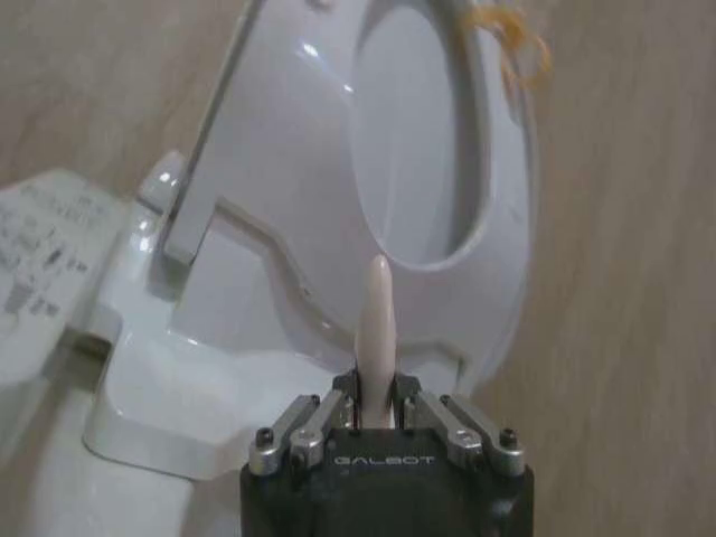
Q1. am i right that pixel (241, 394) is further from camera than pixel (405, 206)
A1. No

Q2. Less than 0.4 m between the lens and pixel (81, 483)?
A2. Yes

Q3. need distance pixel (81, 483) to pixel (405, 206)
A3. The 3D distance between pixel (81, 483) and pixel (405, 206) comes to 0.352 m.

